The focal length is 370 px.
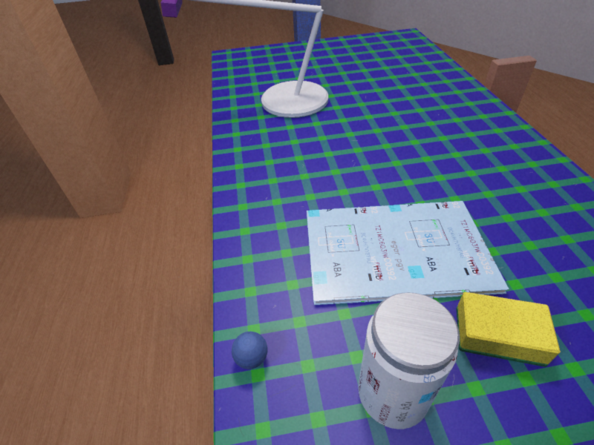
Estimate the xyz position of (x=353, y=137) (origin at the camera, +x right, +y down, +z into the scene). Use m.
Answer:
(0.112, -0.168, 0.740)

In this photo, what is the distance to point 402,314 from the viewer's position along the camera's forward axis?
1.000 ft

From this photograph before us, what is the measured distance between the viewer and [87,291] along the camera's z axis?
4.107 ft

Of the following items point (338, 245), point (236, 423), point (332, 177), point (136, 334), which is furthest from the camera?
point (136, 334)

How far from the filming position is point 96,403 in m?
0.991

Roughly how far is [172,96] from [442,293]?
2.169 meters

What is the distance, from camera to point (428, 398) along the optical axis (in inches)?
12.43

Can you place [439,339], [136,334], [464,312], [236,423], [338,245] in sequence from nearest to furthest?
[439,339]
[236,423]
[464,312]
[338,245]
[136,334]

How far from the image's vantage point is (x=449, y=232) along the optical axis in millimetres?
537

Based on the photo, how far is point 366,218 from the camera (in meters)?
0.565

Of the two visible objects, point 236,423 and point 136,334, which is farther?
point 136,334

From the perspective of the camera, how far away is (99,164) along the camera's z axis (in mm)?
1381

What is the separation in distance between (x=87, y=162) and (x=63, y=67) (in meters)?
0.315

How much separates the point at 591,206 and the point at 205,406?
0.940 meters

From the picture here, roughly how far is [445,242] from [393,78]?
54.8 centimetres

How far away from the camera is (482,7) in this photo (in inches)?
90.30

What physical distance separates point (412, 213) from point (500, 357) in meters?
0.231

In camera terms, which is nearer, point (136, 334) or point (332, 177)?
point (332, 177)

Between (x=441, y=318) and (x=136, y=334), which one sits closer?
(x=441, y=318)

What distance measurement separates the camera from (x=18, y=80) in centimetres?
111.7

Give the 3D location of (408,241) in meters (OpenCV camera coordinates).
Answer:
(0.157, 0.027, 0.529)

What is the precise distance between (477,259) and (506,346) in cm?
13.4

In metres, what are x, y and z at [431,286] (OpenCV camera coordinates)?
(0.170, 0.081, 0.474)
